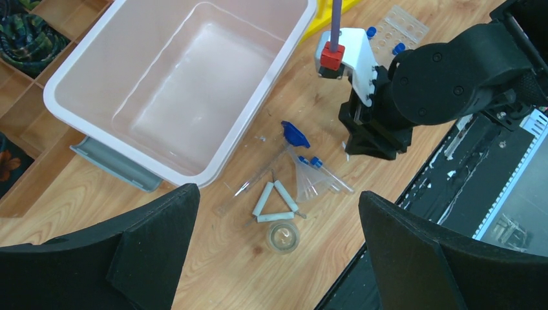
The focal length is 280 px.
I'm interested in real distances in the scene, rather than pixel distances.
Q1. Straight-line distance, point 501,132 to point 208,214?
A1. The Euclidean distance from point 501,132 to point 208,214 measures 504 mm.

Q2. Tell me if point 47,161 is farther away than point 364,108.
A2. Yes.

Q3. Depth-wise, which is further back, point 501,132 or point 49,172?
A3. Seen from the camera, of point 501,132 and point 49,172 the further one is point 501,132.

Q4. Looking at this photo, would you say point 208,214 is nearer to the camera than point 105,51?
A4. No.

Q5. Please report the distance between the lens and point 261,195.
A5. Along the camera's viewing axis, point 261,195 is 422 mm out.

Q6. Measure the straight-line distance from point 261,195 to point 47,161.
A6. The Euclidean distance from point 261,195 to point 47,161 measures 307 mm.

